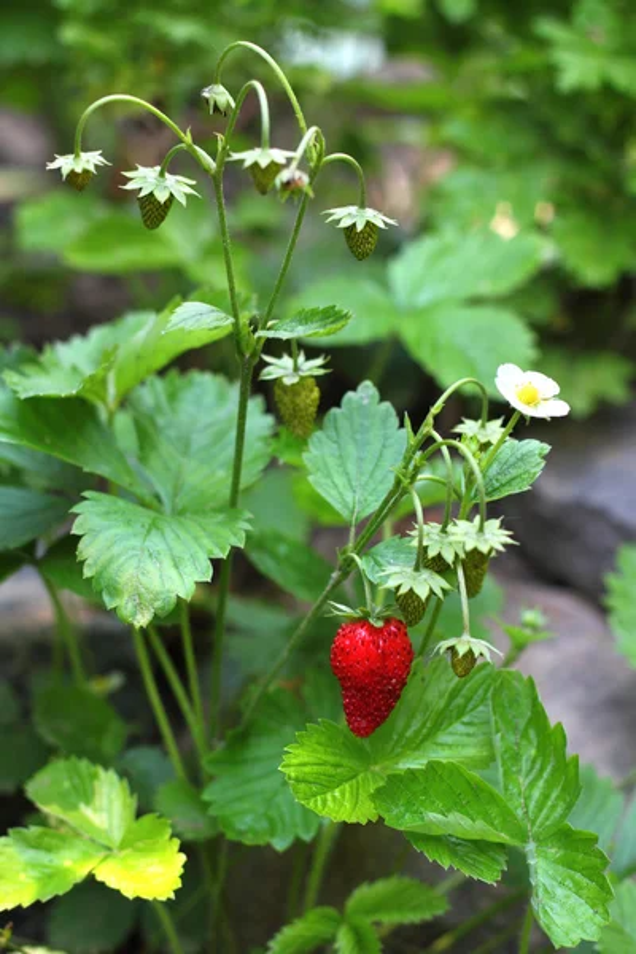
Query: camera to the red ripe strawberry located at (371, 671) distance pls
Answer in a sentence.
Result: From where the picture was taken, the red ripe strawberry located at (371, 671) is about 9.6 inches away.
Query: I need the width of the red ripe strawberry located at (371, 671). Answer in a sentence.
Result: The span of the red ripe strawberry located at (371, 671) from edge to edge is 0.5 inches.
Query: Find the distance between the green unripe strawberry located at (298, 404) and the camera. Answer in a sentence.
Result: The green unripe strawberry located at (298, 404) appears at a camera distance of 10.5 inches.
